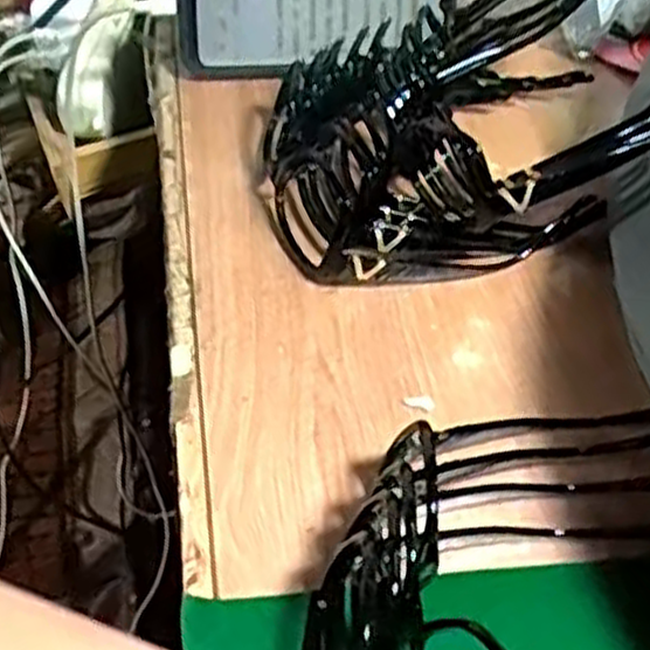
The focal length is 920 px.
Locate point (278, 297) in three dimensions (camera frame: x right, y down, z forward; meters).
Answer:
(-0.022, -0.013, 0.436)

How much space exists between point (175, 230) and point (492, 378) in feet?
0.555

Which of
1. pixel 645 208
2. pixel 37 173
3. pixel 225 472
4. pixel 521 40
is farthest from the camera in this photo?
pixel 37 173

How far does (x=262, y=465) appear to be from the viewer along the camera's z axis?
380 millimetres

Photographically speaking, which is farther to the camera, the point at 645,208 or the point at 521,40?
the point at 521,40

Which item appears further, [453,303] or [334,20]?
[334,20]

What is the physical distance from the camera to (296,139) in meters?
0.459

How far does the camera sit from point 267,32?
1.749 ft

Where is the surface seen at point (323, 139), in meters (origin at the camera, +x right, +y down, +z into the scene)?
(-0.001, -0.093, 0.465)

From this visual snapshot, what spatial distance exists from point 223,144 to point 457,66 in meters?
0.140

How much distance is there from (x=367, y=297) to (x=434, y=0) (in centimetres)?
21.6

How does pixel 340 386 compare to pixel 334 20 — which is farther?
pixel 334 20

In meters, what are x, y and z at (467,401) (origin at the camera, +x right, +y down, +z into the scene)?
(0.064, 0.034, 0.414)

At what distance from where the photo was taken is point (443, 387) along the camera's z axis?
1.358 feet

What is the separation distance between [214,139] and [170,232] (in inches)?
3.30

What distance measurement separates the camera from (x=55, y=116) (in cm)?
59.6

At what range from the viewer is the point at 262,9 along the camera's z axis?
0.529 meters

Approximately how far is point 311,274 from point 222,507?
0.127 meters

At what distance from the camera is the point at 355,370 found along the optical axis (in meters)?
0.411

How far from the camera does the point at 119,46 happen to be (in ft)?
1.964

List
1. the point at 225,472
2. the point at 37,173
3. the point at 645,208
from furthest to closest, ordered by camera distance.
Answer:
the point at 37,173 → the point at 645,208 → the point at 225,472

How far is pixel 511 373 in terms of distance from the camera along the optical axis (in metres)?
0.429

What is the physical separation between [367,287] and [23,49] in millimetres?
357
